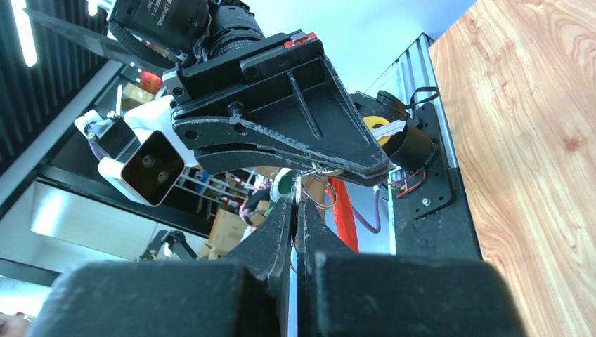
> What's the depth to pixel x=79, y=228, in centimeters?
Approximately 369.6 cm.
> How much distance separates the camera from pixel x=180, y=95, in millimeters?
Estimated at 180 mm.
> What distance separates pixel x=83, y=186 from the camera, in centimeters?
It's about 368.3 cm away.
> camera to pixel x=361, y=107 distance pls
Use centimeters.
The depth is 38.6 cm.
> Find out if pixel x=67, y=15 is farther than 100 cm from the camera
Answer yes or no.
yes
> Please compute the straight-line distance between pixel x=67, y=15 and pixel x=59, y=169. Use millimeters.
1749 mm or so.
